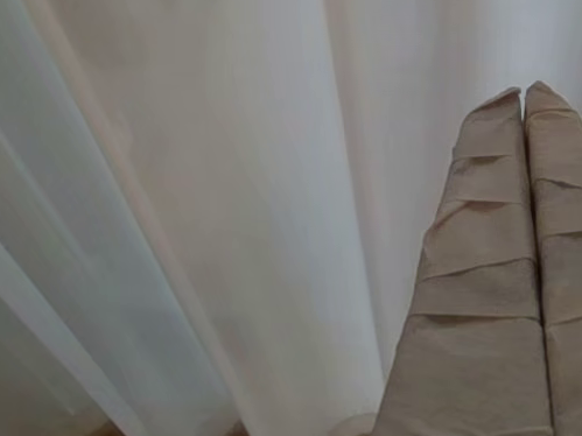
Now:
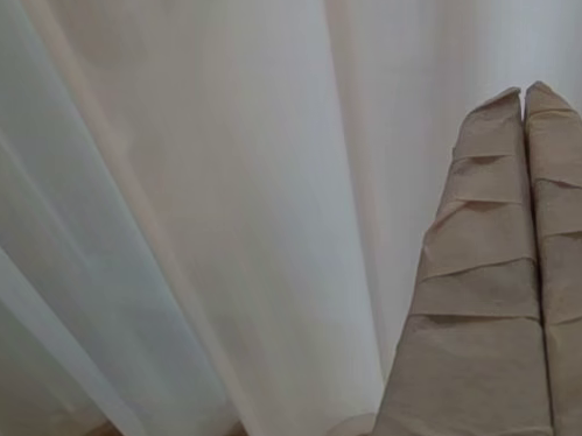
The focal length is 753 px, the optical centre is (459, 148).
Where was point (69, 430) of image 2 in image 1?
[70, 433]
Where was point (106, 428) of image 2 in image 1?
[108, 428]
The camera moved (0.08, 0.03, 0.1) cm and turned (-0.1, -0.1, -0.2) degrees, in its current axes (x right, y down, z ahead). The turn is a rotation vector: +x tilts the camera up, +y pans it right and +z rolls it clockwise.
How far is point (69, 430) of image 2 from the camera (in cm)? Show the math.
Match in image 1: (70, 433)
Lens distortion: small
With the camera's turn undone = (70, 433) rotated by (0.1, 0.1, 0.2) degrees = (71, 430)
Disparity in x = 71 - 69 = 2 px, too small to triangulate
Depth ≈ 110.8 cm
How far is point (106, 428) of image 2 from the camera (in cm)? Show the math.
Match in image 1: (108, 428)
Lens distortion: small
With the camera's turn undone = (108, 428) rotated by (0.1, 0.1, 0.2) degrees = (109, 425)
Disparity in x = 109 - 106 = 3 px, too small to triangulate
Depth ≈ 113.3 cm
